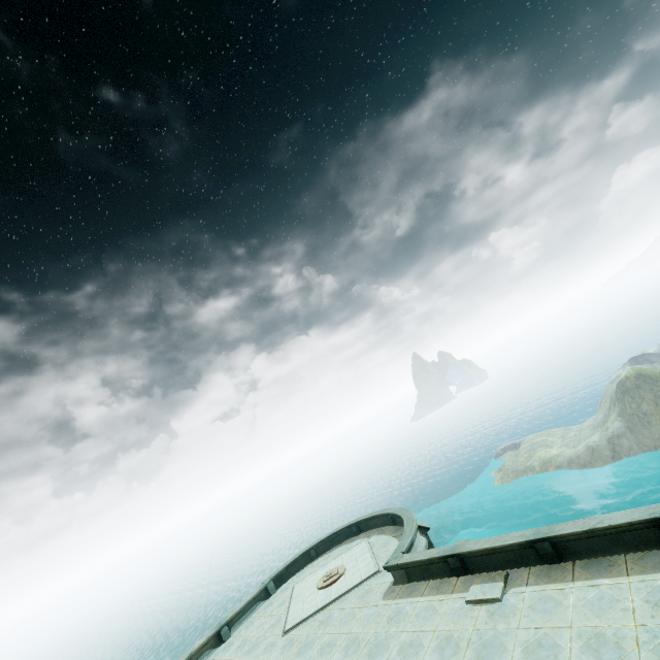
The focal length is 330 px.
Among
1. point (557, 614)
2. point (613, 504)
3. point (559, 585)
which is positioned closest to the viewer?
point (557, 614)

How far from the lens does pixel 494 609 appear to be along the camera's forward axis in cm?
1077

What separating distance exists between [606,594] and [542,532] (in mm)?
2518

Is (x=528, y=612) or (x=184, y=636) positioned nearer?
(x=528, y=612)

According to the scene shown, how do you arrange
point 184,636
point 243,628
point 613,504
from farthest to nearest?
point 184,636 > point 613,504 > point 243,628

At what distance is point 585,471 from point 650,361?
2385 cm

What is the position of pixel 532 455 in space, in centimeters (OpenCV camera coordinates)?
(2924, 1808, 4762)

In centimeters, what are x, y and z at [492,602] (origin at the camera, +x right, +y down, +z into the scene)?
(546, 918, 1110)

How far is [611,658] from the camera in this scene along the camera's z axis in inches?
298

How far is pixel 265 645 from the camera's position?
16.6 m

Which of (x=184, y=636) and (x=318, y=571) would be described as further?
(x=184, y=636)

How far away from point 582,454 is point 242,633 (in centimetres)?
4091

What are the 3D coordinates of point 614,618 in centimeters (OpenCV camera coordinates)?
(723, 734, 840)

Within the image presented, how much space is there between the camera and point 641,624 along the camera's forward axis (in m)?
7.90

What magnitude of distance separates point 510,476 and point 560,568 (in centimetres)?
4214

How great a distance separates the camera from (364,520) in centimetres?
2441

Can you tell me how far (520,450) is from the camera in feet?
168

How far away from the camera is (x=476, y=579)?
12461 millimetres

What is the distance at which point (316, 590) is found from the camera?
1920 cm

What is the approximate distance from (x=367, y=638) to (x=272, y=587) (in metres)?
12.6

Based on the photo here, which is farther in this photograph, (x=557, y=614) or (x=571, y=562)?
(x=571, y=562)

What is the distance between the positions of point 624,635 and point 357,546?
16999 mm

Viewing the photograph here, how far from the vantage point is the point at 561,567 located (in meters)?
10.9
